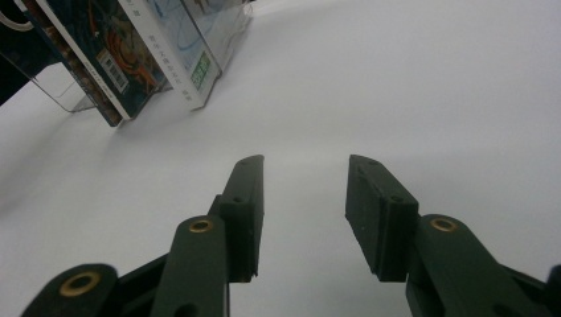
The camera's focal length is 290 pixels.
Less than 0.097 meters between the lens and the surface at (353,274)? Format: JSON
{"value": false}
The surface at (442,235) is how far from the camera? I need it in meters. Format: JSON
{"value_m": 0.063}
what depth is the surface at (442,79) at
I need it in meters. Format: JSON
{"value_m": 0.188}
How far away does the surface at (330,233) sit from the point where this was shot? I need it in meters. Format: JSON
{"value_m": 0.149}
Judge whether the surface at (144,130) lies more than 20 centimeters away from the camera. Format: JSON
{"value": true}
